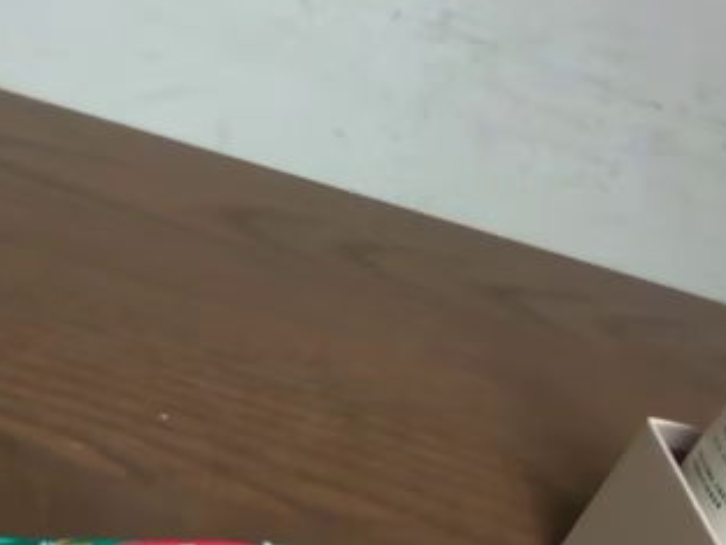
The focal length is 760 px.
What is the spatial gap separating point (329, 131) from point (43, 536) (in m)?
0.403

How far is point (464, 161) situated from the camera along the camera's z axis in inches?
24.15

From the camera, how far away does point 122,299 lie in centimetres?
40.5

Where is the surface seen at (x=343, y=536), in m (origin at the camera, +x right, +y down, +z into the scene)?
(-0.008, 0.111, 0.312)

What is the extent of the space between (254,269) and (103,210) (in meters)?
0.103

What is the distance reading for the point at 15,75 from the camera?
0.584 meters

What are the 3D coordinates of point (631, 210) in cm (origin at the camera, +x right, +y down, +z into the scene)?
(22.3, -5.1, 63.3)

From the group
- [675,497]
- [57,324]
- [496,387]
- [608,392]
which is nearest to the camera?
[675,497]

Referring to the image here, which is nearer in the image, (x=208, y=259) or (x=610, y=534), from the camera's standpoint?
(x=610, y=534)

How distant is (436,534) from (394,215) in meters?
0.325

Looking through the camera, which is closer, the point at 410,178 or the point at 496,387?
the point at 496,387

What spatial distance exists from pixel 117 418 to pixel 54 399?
29 mm

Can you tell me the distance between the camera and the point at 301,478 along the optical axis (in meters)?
0.334

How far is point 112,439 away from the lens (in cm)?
31.9

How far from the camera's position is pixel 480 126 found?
0.599 meters

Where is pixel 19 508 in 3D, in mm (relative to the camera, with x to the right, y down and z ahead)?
(-128, 88, 275)

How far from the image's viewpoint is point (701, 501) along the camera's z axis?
0.258 meters

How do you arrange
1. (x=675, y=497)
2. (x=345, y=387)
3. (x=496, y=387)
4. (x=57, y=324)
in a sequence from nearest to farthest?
(x=675, y=497) < (x=57, y=324) < (x=345, y=387) < (x=496, y=387)

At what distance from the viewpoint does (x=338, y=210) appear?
587 millimetres

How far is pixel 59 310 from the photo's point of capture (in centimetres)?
38.2

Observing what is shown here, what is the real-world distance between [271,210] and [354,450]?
0.240 metres

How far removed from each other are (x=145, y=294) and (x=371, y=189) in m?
0.257

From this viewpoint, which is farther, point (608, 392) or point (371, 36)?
point (371, 36)
